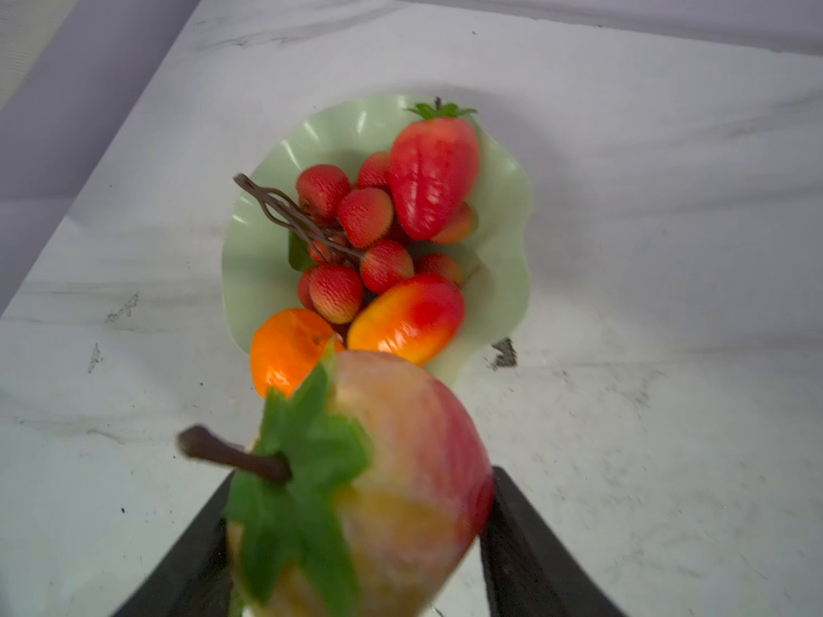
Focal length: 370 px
How far is it from the orange at (288, 342) over to the fruit bowl at (340, 135)?
A: 11.5 cm B: 17.3 cm
=> B
Figure out the length of the glossy red plastic strawberry at (436, 146).
A: 17.8 cm B: 11.9 cm C: 8.0 cm
=> C
Depth of the fruit bowl from the viewer?
A: 31.0 cm B: 46.8 cm
=> A
Is the glossy red plastic strawberry at (436, 146)'s width under 10 cm?
A: No B: Yes
=> B
What's the z-distance of the orange from the camera?
A: 47.0 cm B: 22.0 cm C: 100.2 cm
=> B
